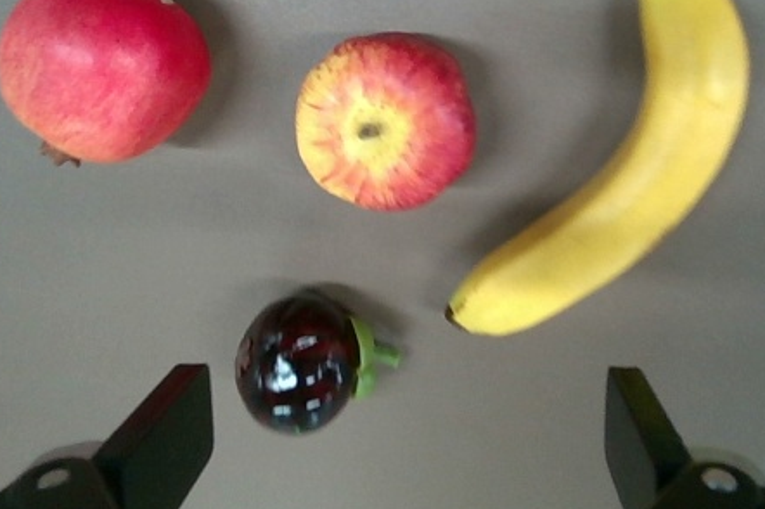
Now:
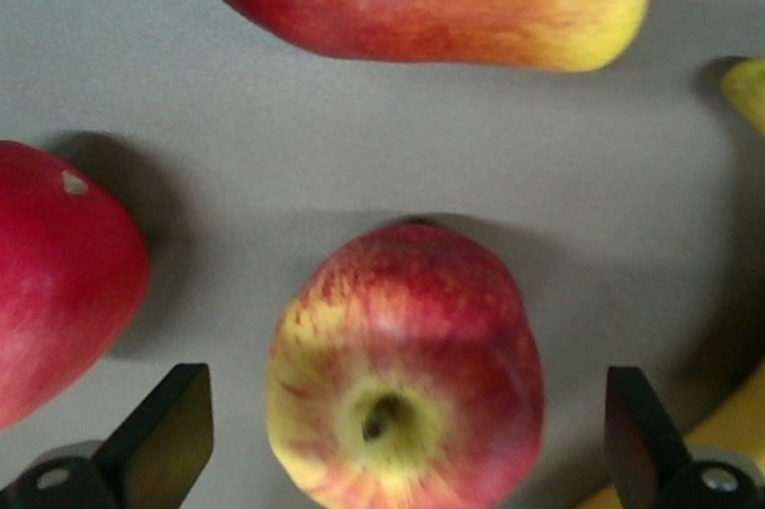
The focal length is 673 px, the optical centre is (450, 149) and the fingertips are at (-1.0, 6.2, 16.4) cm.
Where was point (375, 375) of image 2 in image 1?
[367, 98]
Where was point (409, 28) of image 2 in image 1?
out of view
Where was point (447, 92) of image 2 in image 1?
out of view
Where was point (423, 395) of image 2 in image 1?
[395, 111]
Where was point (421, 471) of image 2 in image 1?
[394, 162]
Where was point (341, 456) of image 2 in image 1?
[345, 151]
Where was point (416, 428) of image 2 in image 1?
[391, 136]
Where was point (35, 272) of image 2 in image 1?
[149, 40]
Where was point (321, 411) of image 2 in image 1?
[333, 119]
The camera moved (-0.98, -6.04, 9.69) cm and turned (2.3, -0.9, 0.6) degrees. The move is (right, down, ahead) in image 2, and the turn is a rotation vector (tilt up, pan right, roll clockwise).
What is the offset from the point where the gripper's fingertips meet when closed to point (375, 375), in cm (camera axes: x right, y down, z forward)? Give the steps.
Match in image 1: (367, 98)
Lens distortion: small
Without the rotation = (367, 98) rotated by (-2.3, 0.9, -0.6) degrees = (377, 126)
Disparity in y = 126 - 375 = -249 px
Pixels from centre = 126 - 149 = -23 px
Depth = (focal length * move down - pixels from centre * move ahead) / disparity = (673 * (-6.04) - (-23) * 9.69) / (-249) = (-4064.92 - (-222.87)) / (-249) = -3842.05 / (-249) = 15.4 cm
Right of the camera = (x - centre x) * depth / focal length = (375 - 450) * 15.4 / 673 = -1.7 cm
Down from the camera = (y - centre y) * depth / focal length = (375 - 149) * 15.4 / 673 = 5.2 cm
Offset = (right, down, depth) - fingertips = (-1.7, 5.2, 15.4) - (-1.0, 6.2, 16.4) = (-0.7, -1.0, -1.0) cm
Would the fingertips close on that exact spot? maybe
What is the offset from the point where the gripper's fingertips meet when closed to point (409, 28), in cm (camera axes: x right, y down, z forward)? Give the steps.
Match in image 1: out of view, so can't triangulate
Depth: about 15.1 cm
Right of the camera = (x - centre x) * depth / focal length = (409 - 450) * 15.1 / 673 = -0.9 cm
Down from the camera = (y - centre y) * depth / focal length = (28 - 149) * 15.1 / 673 = -2.7 cm
Offset = (right, down, depth) - fingertips = (-0.9, -2.7, 15.1) - (-1.0, 6.2, 16.4) = (0.1, -8.9, -1.3) cm
Would the fingertips close on that exact spot? no
